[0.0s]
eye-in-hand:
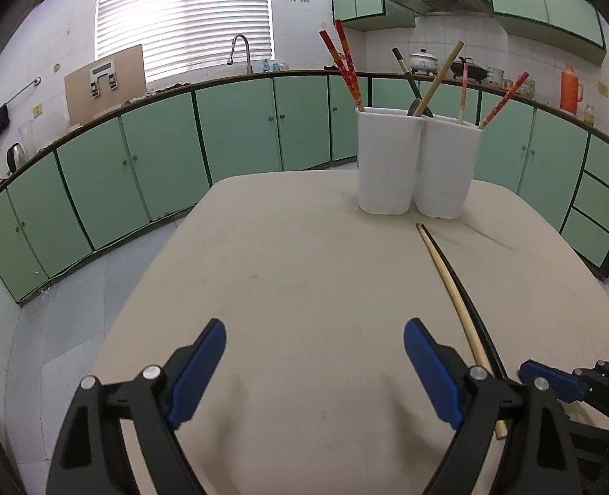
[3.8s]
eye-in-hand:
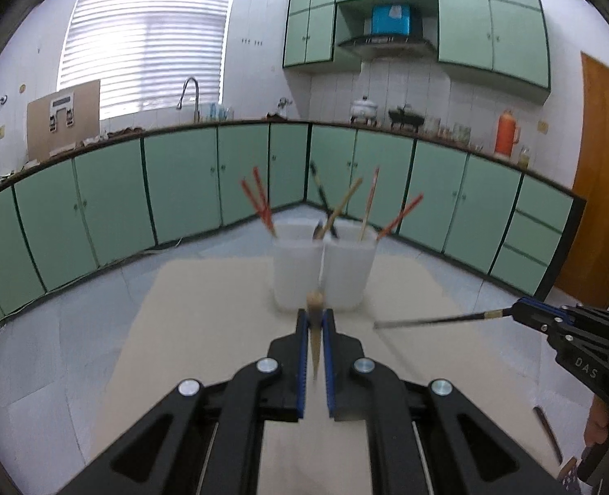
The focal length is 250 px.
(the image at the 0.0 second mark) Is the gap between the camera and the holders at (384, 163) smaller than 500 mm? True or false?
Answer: true
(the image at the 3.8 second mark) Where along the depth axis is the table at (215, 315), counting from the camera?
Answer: Around 363 mm.
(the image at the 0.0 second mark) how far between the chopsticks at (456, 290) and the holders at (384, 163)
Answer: My estimate is 152 mm.
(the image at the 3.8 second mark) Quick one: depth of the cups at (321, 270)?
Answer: Depth: 372 mm.
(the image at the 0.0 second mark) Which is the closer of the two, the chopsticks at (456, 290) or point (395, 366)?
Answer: Point (395, 366), by the look of it.
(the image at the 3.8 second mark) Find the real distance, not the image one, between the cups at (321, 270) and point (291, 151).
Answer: ~1824 mm
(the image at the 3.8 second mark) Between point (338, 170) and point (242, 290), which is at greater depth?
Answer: Point (338, 170) sits farther back.
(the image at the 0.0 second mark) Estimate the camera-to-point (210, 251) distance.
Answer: Approximately 261 mm.
